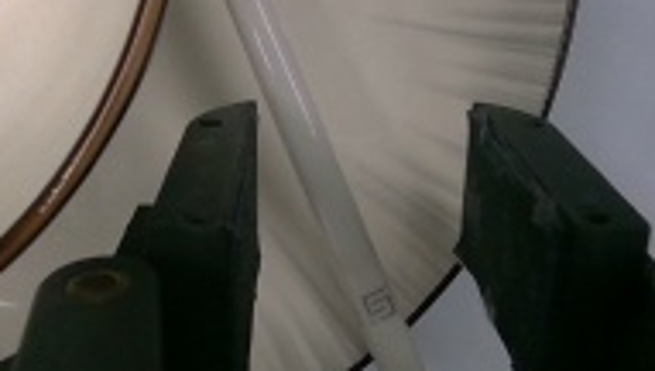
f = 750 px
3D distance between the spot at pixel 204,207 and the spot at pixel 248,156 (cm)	1.6
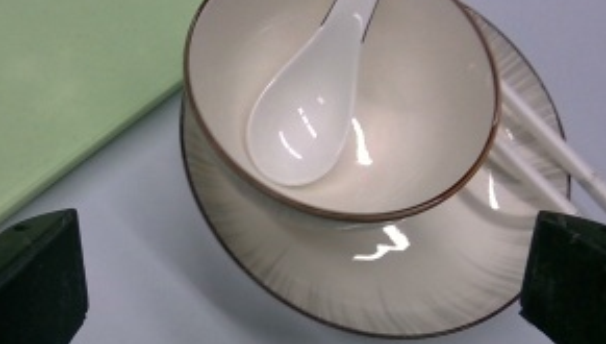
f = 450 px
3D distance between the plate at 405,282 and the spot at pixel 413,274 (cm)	0.6
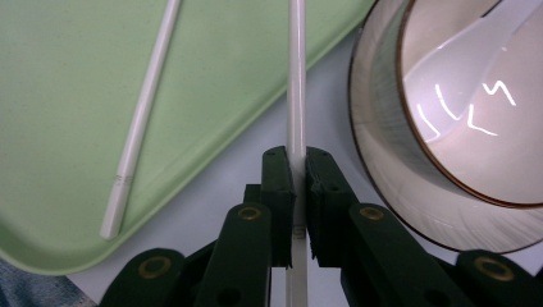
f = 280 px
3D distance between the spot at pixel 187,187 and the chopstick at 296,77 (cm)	10.2
